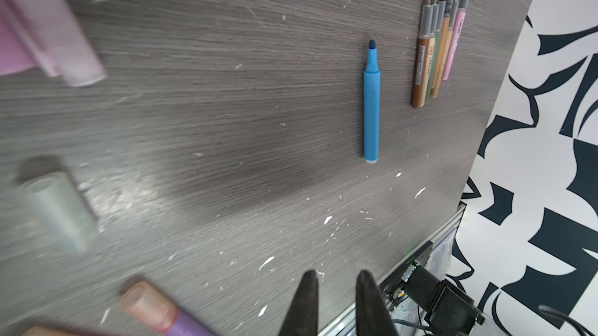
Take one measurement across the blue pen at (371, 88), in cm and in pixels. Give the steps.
Physical size ≈ 11.9 cm
Edge pixels: (371, 40), (371, 162)
Size in pixels = 162 - 40 = 122 px
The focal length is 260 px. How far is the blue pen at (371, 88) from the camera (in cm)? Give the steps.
Distance from the camera = focal length * physical size / size in pixels = 260 * 11.9 / 122 = 25.4 cm
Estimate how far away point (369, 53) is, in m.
0.227
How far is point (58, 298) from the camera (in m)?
0.136
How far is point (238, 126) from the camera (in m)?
0.173
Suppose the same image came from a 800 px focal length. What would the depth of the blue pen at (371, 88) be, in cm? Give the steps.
Distance from the camera = focal length * physical size / size in pixels = 800 * 11.9 / 122 = 78.0 cm
